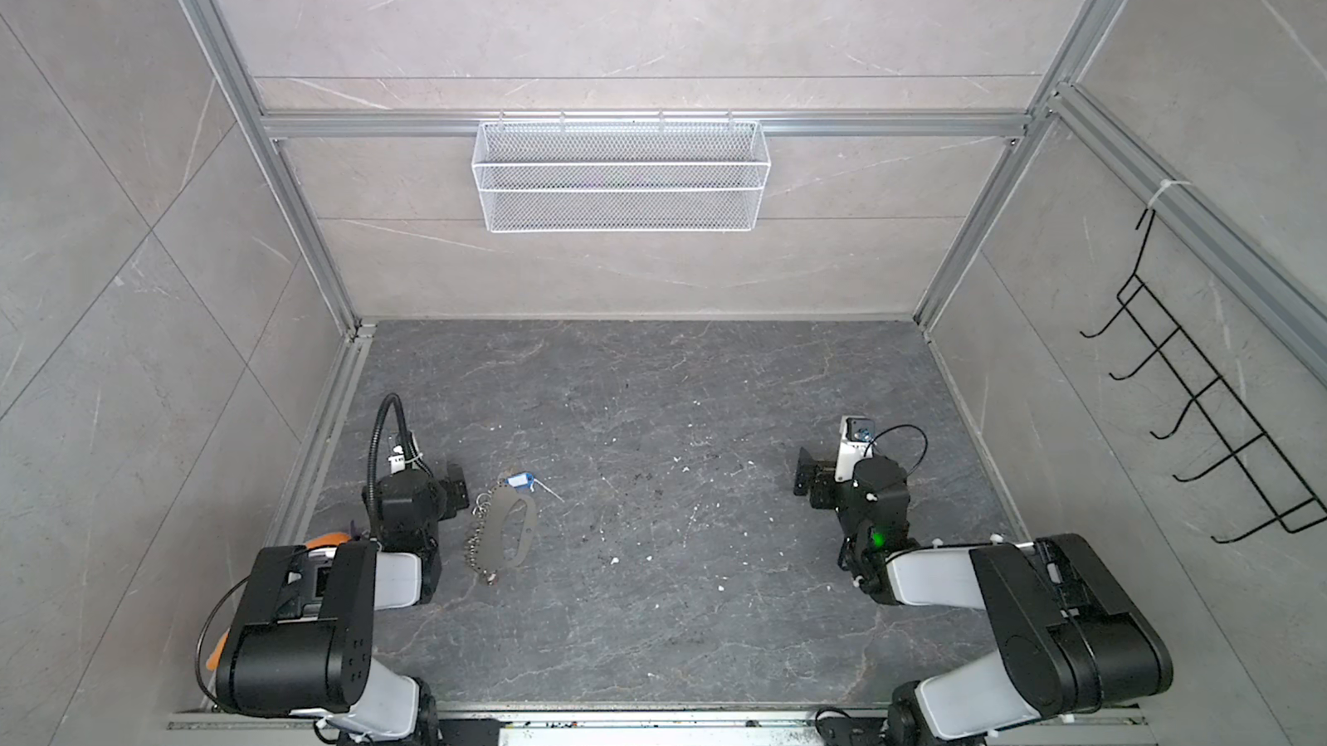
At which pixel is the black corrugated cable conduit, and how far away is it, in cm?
(412, 457), 81.4 cm
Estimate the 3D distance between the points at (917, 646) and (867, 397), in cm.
43.5
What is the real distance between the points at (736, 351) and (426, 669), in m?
0.760
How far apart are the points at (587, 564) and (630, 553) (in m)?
0.066
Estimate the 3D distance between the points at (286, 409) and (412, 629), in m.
0.444
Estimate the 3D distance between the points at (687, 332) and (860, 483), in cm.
54.3
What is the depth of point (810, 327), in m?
1.224
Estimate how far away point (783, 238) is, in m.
1.123
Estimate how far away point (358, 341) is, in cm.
122.7
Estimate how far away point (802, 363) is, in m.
1.163
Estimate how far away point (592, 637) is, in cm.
84.2
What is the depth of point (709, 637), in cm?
84.1
